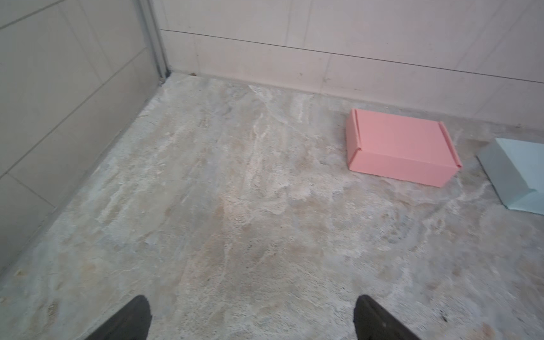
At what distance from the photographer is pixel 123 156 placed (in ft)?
1.15

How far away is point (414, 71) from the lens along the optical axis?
48.2cm

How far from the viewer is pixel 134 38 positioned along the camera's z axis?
17.95 inches

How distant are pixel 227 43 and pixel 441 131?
452mm

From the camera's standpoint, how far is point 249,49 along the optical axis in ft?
1.63

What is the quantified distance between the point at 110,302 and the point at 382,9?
0.60 metres

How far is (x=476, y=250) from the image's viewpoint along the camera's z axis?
0.32 meters

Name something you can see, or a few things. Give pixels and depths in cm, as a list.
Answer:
- pink box (399, 148): 36.4 cm

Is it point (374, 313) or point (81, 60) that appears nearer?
point (374, 313)

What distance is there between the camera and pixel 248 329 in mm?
227

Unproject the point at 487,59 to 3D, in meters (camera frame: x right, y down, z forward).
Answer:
(0.395, -0.189, 0.453)

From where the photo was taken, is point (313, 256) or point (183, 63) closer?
point (313, 256)

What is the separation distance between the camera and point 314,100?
19.58 inches

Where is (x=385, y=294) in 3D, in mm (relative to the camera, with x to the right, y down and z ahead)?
(137, 143, 267)

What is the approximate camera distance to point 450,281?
28.7 centimetres

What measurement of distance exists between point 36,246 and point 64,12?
1.080 feet

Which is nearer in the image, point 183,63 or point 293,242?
point 293,242

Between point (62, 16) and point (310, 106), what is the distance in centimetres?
44.8
